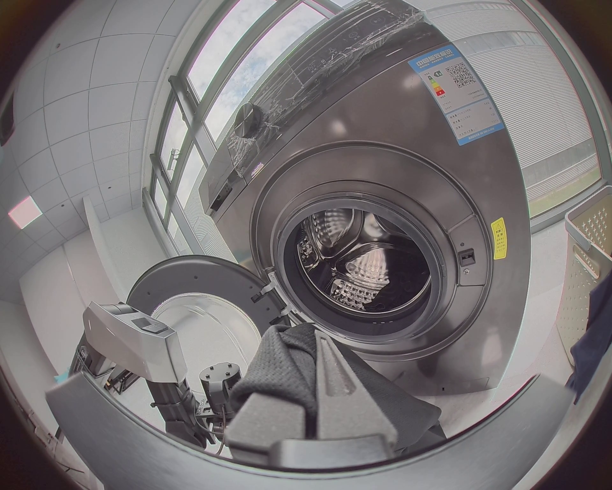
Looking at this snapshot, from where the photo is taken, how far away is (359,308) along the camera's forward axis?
434 millimetres

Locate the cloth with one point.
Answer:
(287, 360)

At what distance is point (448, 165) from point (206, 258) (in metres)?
0.461

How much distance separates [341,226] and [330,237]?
67mm

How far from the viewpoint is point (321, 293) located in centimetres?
44.1

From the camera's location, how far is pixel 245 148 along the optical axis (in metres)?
0.252

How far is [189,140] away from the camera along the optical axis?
145.2 cm

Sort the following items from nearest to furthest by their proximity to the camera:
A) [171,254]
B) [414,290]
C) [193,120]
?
[414,290] < [193,120] < [171,254]

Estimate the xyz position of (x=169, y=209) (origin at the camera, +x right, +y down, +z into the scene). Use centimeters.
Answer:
(-246.7, -64.9, 242.4)

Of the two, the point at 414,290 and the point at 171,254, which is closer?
the point at 414,290

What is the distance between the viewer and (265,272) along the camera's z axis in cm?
41.5

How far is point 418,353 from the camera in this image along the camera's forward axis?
0.872 ft

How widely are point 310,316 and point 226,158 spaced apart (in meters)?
0.403

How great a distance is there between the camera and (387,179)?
0.186 meters

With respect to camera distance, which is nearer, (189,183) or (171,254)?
(189,183)

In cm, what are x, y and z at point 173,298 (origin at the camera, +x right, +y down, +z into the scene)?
(-30.3, 12.0, 30.4)

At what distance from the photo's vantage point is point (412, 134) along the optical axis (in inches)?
5.60

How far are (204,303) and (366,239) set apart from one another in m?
0.500
